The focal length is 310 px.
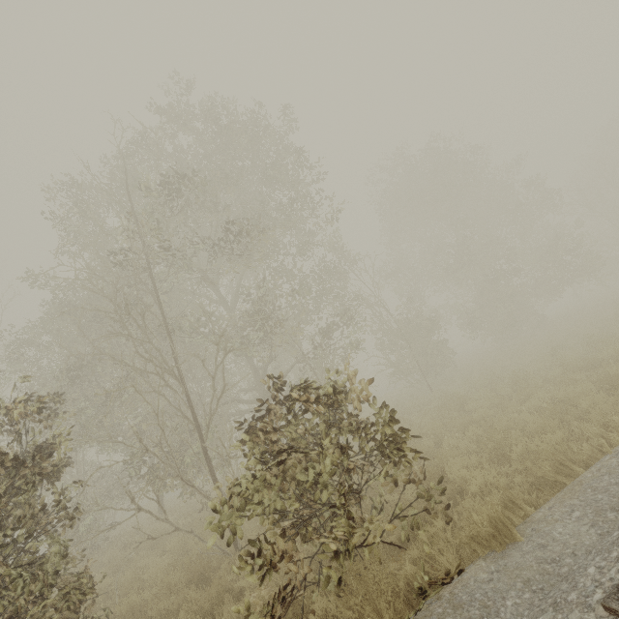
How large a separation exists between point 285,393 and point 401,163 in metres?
20.4

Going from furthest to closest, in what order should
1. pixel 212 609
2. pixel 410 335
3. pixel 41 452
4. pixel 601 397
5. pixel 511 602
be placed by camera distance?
pixel 410 335, pixel 601 397, pixel 212 609, pixel 41 452, pixel 511 602

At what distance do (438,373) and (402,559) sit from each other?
16.6m

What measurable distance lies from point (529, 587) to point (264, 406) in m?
13.1

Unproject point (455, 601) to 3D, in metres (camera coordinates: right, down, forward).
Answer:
(1.50, 3.01, 3.19)

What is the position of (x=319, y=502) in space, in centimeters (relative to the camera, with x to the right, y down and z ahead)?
(15, 286, 459)

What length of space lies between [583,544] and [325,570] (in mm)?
2708

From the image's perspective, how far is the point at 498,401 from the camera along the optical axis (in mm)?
9945

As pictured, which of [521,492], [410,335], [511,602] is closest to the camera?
[511,602]

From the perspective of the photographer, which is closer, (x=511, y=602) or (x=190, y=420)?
(x=511, y=602)

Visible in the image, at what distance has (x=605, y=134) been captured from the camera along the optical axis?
33.9 metres

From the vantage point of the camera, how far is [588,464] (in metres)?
5.07

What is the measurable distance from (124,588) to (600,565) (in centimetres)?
998

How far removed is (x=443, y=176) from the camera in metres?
24.7

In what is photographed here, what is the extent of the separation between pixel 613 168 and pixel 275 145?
1170 inches

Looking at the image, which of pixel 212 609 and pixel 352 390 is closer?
pixel 352 390

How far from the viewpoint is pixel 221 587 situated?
18.7ft

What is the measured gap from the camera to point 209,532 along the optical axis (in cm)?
970

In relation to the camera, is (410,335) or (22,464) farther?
(410,335)

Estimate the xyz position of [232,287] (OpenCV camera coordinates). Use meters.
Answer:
(-4.60, -1.30, 18.52)

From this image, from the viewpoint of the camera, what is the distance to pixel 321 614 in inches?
156
